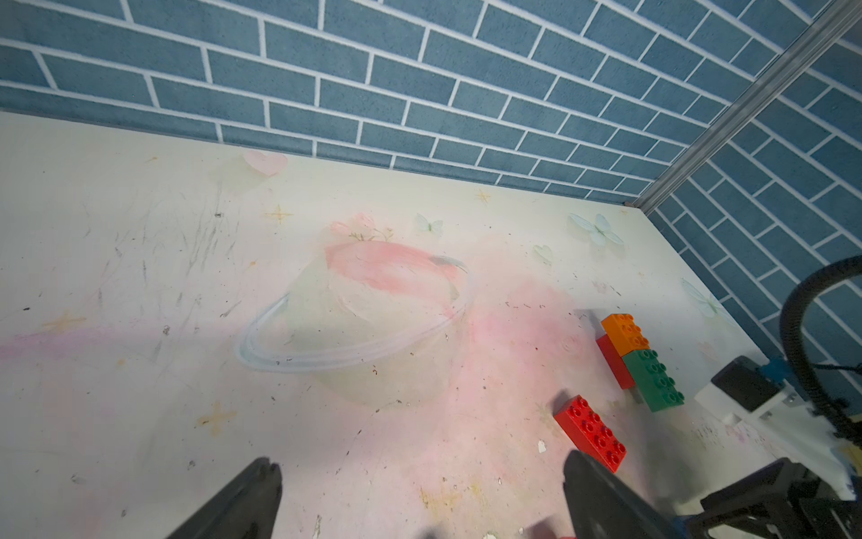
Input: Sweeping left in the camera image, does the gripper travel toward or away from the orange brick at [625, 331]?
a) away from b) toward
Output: a)
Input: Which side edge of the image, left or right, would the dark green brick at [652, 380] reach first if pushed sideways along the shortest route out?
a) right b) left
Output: a)
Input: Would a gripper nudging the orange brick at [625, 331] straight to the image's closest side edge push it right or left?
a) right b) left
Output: a)
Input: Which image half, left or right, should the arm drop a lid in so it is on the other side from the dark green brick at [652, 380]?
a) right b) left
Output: b)
